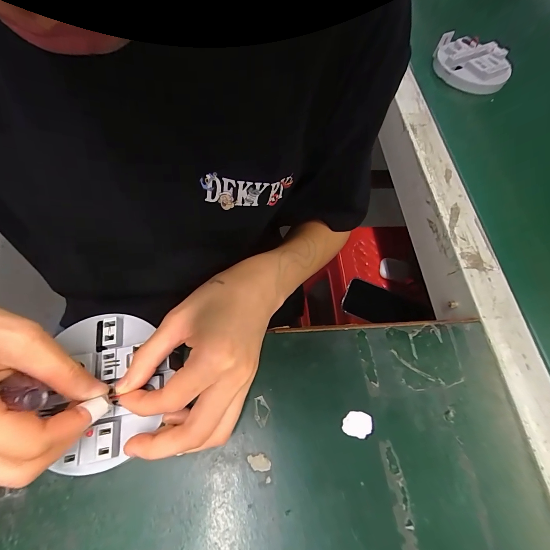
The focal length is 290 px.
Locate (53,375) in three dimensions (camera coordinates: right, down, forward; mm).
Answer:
(-128, 58, 167)

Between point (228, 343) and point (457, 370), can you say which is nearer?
point (228, 343)

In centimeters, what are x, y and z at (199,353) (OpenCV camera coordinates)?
(-4.3, 4.5, 16.4)

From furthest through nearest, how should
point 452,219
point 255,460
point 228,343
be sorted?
1. point 452,219
2. point 255,460
3. point 228,343

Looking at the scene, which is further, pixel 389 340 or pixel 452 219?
pixel 452 219

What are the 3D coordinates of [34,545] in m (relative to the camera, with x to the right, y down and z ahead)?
(-0.146, 0.165, 0.175)

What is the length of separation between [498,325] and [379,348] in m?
0.110

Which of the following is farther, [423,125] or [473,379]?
[423,125]

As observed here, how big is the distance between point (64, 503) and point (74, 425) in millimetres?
73

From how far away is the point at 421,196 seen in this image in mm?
325

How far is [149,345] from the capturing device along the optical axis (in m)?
0.190

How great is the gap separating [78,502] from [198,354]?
13.4 cm

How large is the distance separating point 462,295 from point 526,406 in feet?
0.316

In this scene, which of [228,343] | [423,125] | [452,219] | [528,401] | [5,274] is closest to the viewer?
[228,343]

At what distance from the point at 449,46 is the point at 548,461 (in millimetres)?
510

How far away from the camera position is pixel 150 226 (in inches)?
10.56

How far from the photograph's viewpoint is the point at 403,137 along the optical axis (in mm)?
359

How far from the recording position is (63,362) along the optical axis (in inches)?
6.70

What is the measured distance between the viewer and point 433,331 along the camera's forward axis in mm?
239

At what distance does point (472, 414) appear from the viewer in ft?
0.700

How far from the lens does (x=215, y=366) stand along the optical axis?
0.161m

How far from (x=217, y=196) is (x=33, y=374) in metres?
0.168

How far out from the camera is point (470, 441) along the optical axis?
20.8 centimetres
